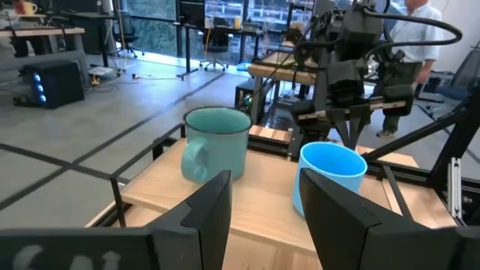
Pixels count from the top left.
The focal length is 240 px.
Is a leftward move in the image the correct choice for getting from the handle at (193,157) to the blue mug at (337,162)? no
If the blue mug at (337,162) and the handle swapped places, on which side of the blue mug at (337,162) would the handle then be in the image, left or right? right
